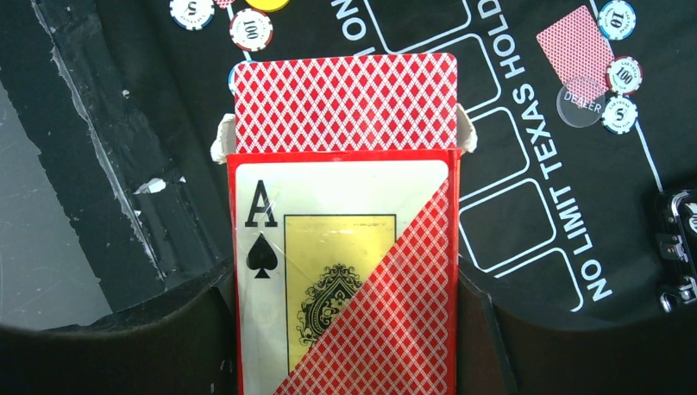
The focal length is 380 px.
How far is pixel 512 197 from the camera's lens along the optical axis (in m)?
0.380

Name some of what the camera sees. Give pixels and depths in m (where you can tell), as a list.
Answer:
- red card box [347, 285]: 0.103 m
- deck [347, 103]: 0.103 m
- clear DEALER button [580, 105]

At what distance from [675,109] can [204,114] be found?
0.483 metres

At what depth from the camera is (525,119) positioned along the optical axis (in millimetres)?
378

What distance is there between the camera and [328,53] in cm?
36.1

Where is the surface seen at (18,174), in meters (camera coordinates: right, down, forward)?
(-0.304, -0.021, 0.343)

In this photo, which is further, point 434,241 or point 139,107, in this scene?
point 139,107

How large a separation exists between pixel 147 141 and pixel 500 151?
0.344m

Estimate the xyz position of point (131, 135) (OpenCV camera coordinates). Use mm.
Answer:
(-203, -58, 350)

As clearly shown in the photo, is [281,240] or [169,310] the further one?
[281,240]

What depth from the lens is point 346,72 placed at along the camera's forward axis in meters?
0.103

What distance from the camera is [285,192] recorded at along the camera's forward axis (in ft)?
0.343

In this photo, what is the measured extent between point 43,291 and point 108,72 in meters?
0.214

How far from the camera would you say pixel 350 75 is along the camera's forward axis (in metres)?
0.103

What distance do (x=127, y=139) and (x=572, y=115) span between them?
1.444ft

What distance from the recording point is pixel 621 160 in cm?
38.8

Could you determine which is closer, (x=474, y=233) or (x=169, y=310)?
(x=169, y=310)

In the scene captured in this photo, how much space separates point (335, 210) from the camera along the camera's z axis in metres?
0.103
